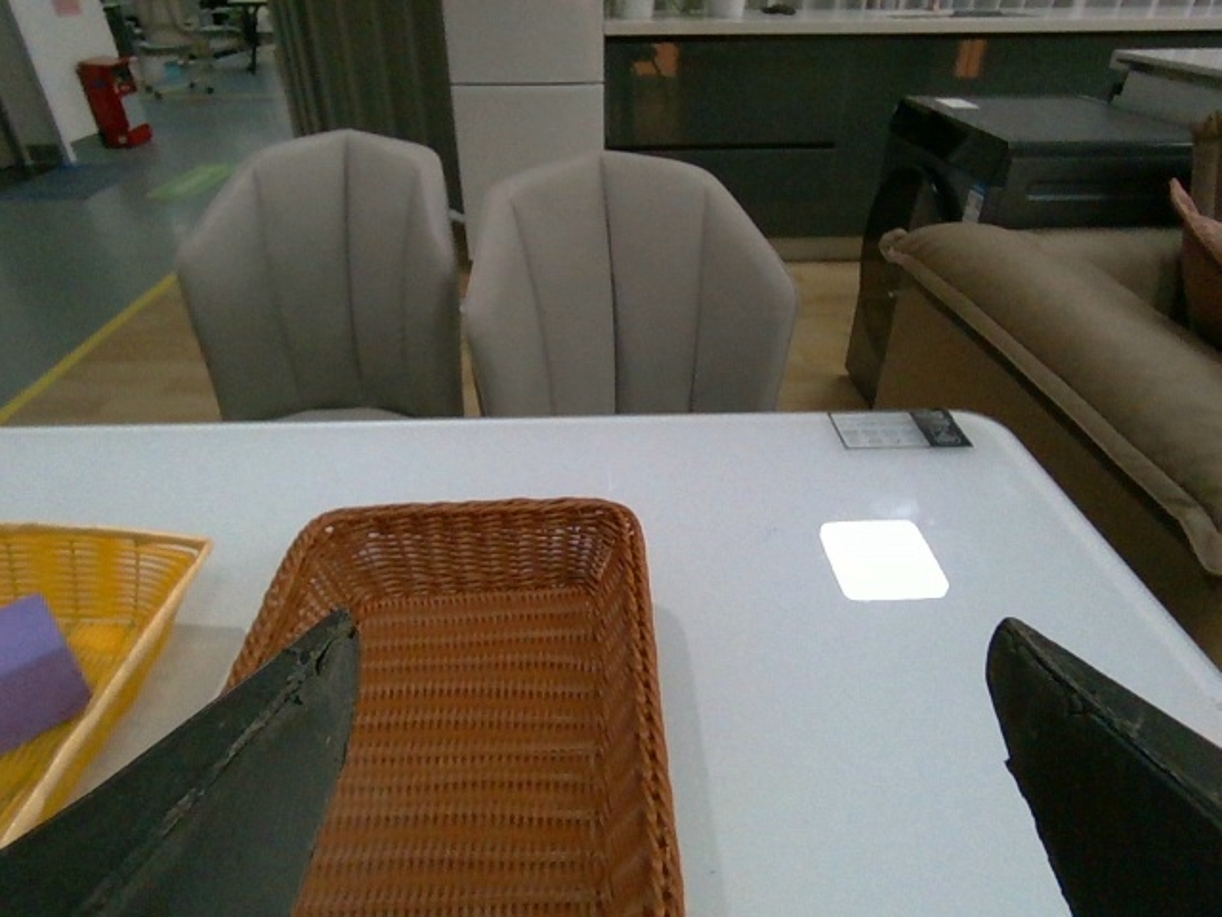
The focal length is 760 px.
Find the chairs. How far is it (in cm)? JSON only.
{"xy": [631, 287], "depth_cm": 106.8}
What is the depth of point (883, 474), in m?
0.757
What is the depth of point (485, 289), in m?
0.985
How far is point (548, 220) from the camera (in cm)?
103.0
